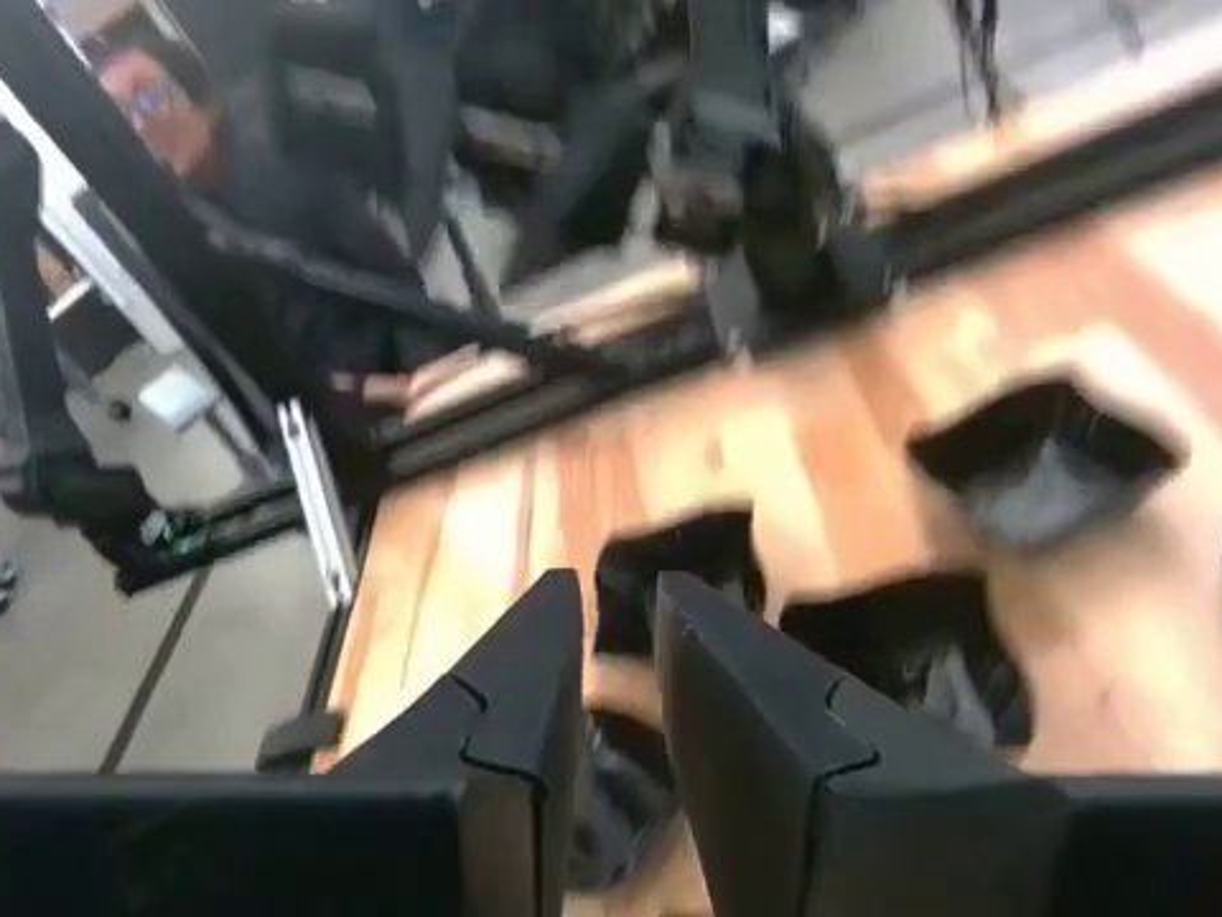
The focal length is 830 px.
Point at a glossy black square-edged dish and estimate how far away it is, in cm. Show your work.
Location: (1045, 462)
Endpoints: (1014, 387), (1084, 531)
Span in pixels = √((1084 − 1014)² + (531 − 387)²) = 160 px
Actual span ≈ 7.7 cm
Depth = focal length × actual span / span in pixels = 830 × 7.7 / 160 = 39.9 cm
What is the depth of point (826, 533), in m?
0.436
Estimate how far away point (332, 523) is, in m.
0.601
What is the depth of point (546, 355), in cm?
58.9
